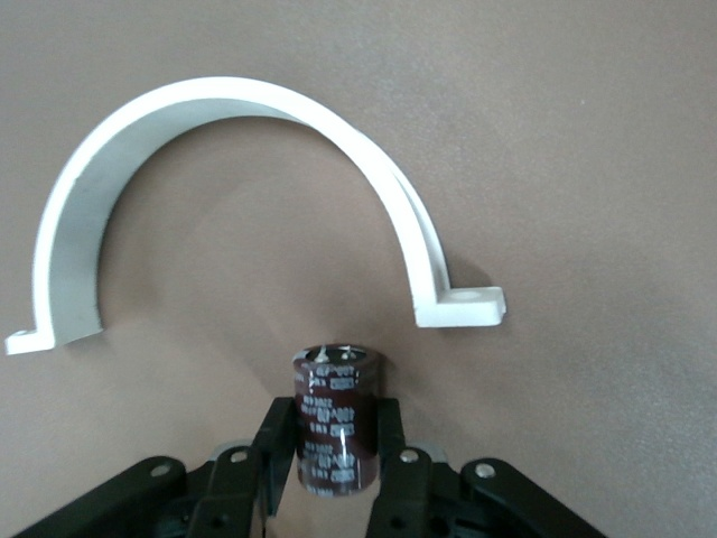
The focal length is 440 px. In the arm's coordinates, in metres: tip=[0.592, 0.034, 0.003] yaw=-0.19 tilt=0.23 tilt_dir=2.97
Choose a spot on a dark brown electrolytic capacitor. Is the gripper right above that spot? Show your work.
Dark brown electrolytic capacitor: pixel (335, 417)
Where the gripper would land: (334, 438)
Gap right in the image ~ 0.005 m
Gap up in the image ~ 0.015 m
Image right, in the arm's axes = (cos(yaw), sin(yaw)) = (cos(-0.19), sin(-0.19)) = (0.982, -0.189)
Image up, in the arm's axes = (-sin(yaw), cos(yaw)) = (0.189, 0.982)
Move = gap right * image right + gap up * image up = 0.005 * (0.982, -0.189) + 0.015 * (0.189, 0.982) = (0.008, 0.014) m
Goal = tip + move = (0.592, 0.034) + (0.008, 0.014) = (0.600, 0.048) m
Distance to move = sqrt(0.008**2 + 0.014**2) = 0.016 m
Lined up (within 0.02 m)? 0.016 < 0.02, so yes
